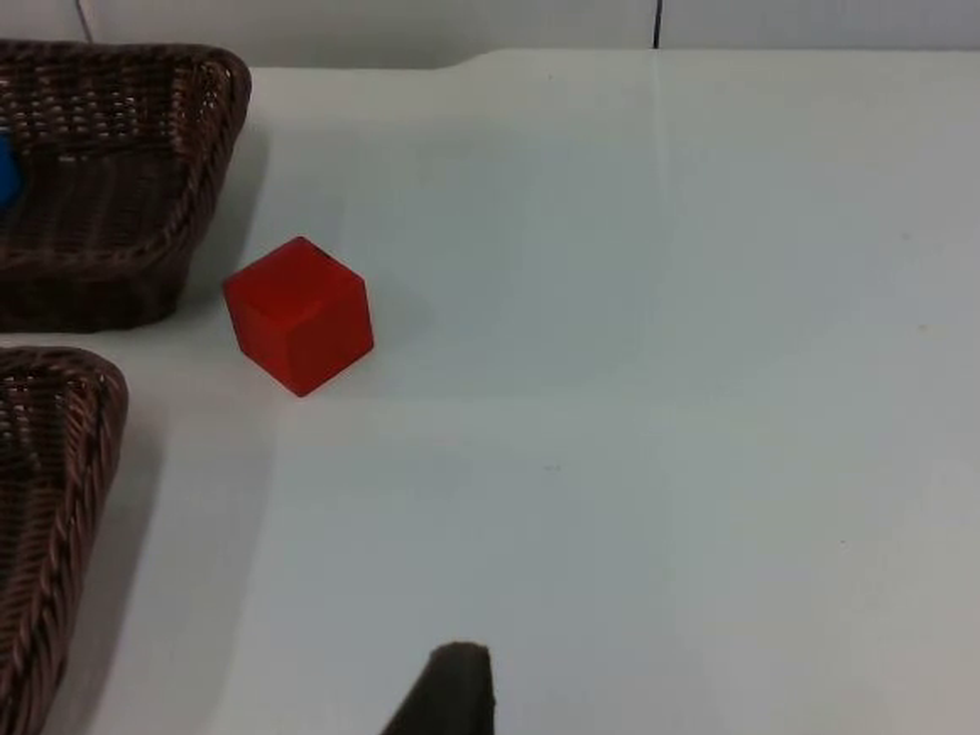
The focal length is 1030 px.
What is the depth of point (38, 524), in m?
0.451
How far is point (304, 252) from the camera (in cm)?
51.3
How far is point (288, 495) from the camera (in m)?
0.476
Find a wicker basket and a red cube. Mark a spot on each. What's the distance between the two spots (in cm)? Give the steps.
Wicker basket: pixel (122, 130), depth: about 61.2 cm
Red cube: pixel (298, 304), depth: about 49.0 cm
Difference across the image: about 17.6 cm
Depth difference = 61.2 - 49.0 = 12.2 cm
Distance = sqrt(difference across the image^2 + depth difference^2) = sqrt(17.6^2 + 12.2^2) = 21.4 cm
